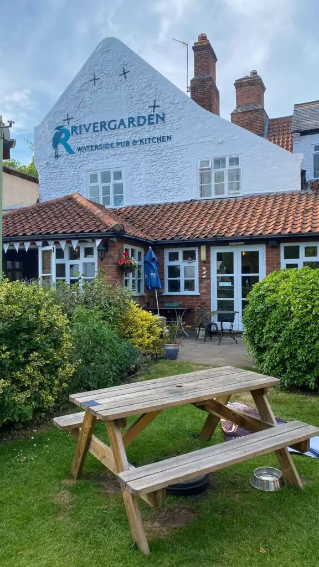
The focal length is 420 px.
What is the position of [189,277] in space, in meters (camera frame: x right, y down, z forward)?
(0.91, -0.19, 12.77)

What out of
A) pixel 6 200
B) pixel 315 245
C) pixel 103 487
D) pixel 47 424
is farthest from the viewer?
pixel 6 200

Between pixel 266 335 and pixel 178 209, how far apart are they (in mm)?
8643

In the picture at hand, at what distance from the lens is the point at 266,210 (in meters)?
12.6

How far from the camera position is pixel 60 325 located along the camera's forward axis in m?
4.93

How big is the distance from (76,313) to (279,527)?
4.36 metres

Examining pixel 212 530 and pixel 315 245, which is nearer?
pixel 212 530

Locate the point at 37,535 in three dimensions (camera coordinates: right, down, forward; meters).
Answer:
(-0.81, 1.67, 2.81)

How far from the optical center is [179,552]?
8.66ft

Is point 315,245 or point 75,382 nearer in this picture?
point 75,382

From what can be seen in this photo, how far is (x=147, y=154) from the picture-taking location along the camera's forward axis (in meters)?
15.3

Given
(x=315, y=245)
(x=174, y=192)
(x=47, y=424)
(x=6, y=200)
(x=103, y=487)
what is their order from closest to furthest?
1. (x=103, y=487)
2. (x=47, y=424)
3. (x=315, y=245)
4. (x=174, y=192)
5. (x=6, y=200)

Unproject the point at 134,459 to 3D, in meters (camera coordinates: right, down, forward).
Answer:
(-0.23, 1.64, 3.95)

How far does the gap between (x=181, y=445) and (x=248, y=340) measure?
3.07 meters

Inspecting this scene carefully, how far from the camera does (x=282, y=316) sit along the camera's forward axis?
6.30m

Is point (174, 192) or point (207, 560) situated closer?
point (207, 560)

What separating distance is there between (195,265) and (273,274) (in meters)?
5.28

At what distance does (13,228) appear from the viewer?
487 inches

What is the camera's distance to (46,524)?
2.94 metres

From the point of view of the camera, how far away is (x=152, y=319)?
880 centimetres

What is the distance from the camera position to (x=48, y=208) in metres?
13.7

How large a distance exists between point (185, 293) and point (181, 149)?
5.45 meters

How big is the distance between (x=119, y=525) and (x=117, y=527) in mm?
32
